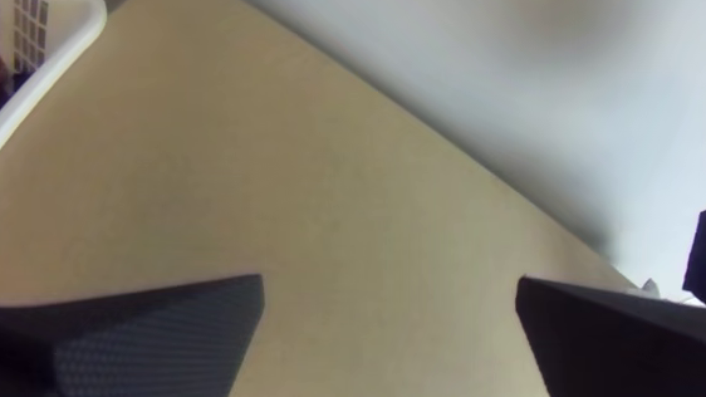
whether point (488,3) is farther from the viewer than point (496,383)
Yes
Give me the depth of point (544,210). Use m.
0.884 metres, roughly.
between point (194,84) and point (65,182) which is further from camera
Point (194,84) is deeper.
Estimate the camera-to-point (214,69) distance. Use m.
Its depth is about 0.466 metres.
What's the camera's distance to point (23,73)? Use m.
It's about 0.489 metres away.
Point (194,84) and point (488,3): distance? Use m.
The distance is about 0.424 metres.
